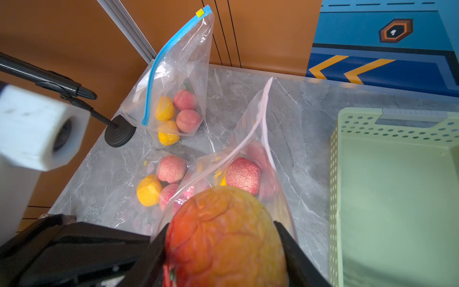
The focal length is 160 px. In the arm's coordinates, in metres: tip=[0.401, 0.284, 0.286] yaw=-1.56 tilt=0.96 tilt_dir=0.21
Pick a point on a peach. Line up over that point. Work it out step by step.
Peach: at (223, 231)
Going straight down, the gripper lands at: (225, 232)
Gap right in the picture ≈ 0.009 m
Gap up in the picture ≈ 0.001 m
Picture right, in the arm's axes = (cos(yaw), sin(yaw)) = (cos(-1.56), sin(-1.56)) = (0.011, -1.000)
Picture up, in the arm's axes = (-sin(yaw), cos(yaw)) = (1.000, 0.011)
Move = gap right * picture right + gap up * picture up = 0.009 * (0.011, -1.000) + 0.001 * (1.000, 0.011) = (0.001, -0.009) m
New position = tip + move = (0.401, 0.284) + (0.001, -0.009) = (0.402, 0.275) m
Length of the move = sqrt(0.001^2 + (-0.009)^2) = 0.009 m
Lined up before moving (within 0.02 m)? 0.009 < 0.02, so yes
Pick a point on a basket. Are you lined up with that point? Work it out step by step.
Basket: at (397, 199)
Going straight down, the gripper lands at: (225, 232)
Gap right in the picture ≈ 0.244 m
Gap up in the picture ≈ 0.048 m
Picture right, in the arm's axes = (cos(yaw), sin(yaw)) = (cos(-1.56), sin(-1.56)) = (0.011, -1.000)
Picture up, in the arm's axes = (-sin(yaw), cos(yaw)) = (1.000, 0.011)
Move = gap right * picture right + gap up * picture up = 0.244 * (0.011, -1.000) + 0.048 * (1.000, 0.011) = (0.051, -0.243) m
New position = tip + move = (0.401, 0.284) + (0.051, -0.243) = (0.452, 0.041) m
Length of the move = sqrt(0.051^2 + (-0.243)^2) = 0.248 m
Lined up (within 0.02 m)? 0.248 >= 0.02, so no
